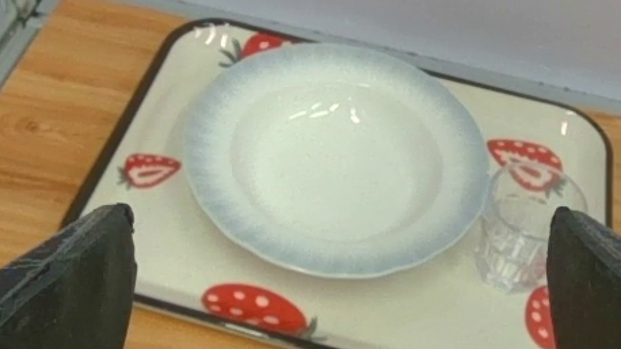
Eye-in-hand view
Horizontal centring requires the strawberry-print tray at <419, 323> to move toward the left.
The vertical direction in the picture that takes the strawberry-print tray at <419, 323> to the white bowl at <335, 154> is up.
